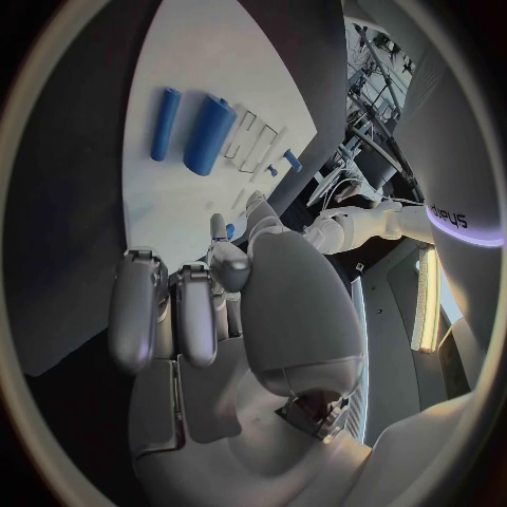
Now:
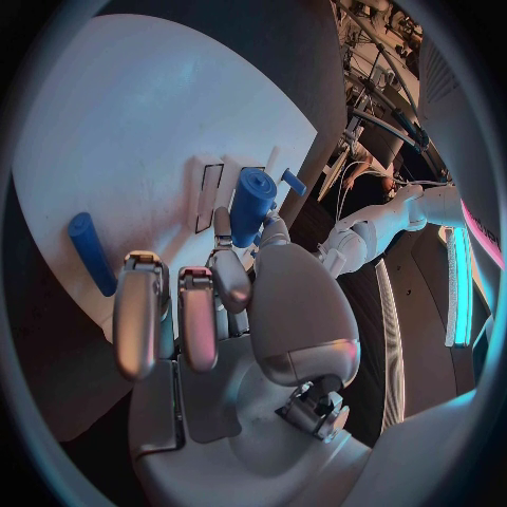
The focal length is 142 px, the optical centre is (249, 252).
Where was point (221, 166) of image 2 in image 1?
[254, 116]
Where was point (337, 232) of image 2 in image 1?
[321, 218]
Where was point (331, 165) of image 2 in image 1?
[324, 175]
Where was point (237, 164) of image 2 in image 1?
[262, 120]
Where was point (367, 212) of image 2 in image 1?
[348, 209]
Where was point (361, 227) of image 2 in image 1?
[342, 219]
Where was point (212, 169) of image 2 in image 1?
[249, 115]
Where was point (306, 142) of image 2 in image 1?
[307, 136]
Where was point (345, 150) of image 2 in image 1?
[340, 166]
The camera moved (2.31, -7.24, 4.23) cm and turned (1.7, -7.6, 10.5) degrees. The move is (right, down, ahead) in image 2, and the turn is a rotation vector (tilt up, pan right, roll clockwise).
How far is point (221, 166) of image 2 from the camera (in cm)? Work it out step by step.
Same point in image 1: (254, 116)
Lens distortion: too large to triangulate
Depth ≈ 10.2 cm
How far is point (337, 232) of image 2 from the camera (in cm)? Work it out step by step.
Same point in image 1: (321, 218)
Lens distortion: too large to triangulate
Depth ≈ 31.4 cm
